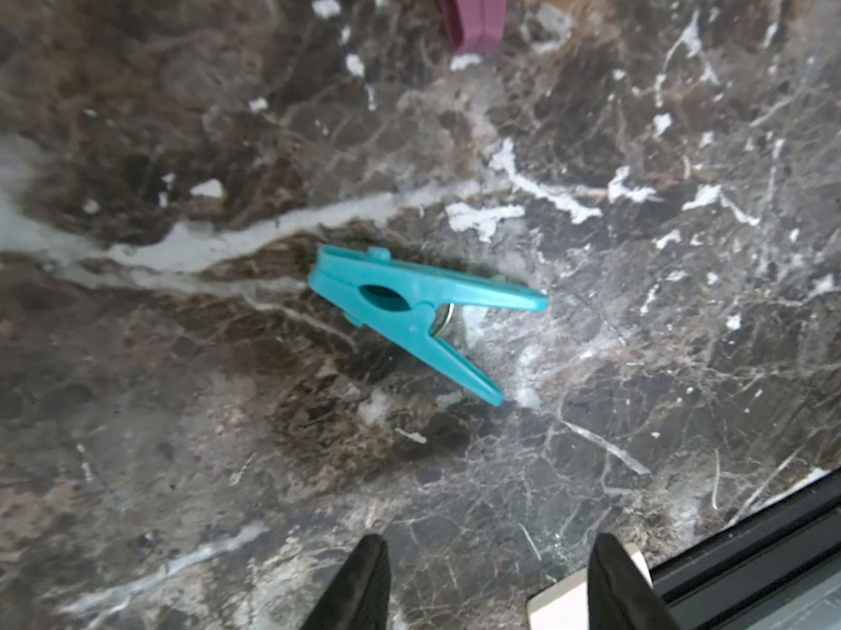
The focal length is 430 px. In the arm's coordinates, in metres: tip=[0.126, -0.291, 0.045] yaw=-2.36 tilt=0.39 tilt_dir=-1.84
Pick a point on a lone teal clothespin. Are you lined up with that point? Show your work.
Lone teal clothespin: at (415, 305)
Where the gripper would land: (446, 470)
Error right in the image ≈ -0.009 m
Error up in the image ≈ 0.052 m
Image right, in the arm's axes = (cos(yaw), sin(yaw)) = (cos(-2.36), sin(-2.36)) = (-0.710, -0.704)
Image up, in the arm's axes = (-sin(yaw), cos(yaw)) = (0.704, -0.710)
Move = error right × image right + error up × image up = -0.009 × (-0.710, -0.704) + 0.052 × (0.704, -0.710) = (0.043, -0.031) m
Target = tip + move = (0.126, -0.291) + (0.043, -0.031) = (0.169, -0.322) m
Length of the move = √(0.043² + (-0.031)²) = 0.053 m
Lined up (within 0.02 m)? 0.053 ≥ 0.02, so no
